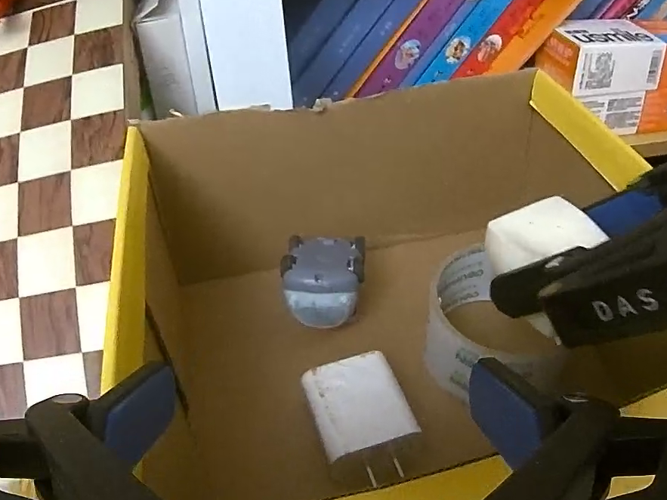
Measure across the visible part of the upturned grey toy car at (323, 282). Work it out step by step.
Physical size ≈ 4.1 cm
Edges: (281, 281), (362, 284)
Size in the image = √((362 − 281)² + (284 − 281)²) = 81 px
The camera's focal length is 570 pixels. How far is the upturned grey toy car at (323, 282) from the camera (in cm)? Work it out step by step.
Distance = focal length × physical size ÷ size in the image = 570 × 4.1 ÷ 81 = 28.9 cm
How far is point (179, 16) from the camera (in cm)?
32.5
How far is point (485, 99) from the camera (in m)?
0.308
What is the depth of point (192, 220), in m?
0.316
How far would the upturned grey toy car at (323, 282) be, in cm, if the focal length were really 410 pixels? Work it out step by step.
Distance = focal length × physical size ÷ size in the image = 410 × 4.1 ÷ 81 = 20.8 cm
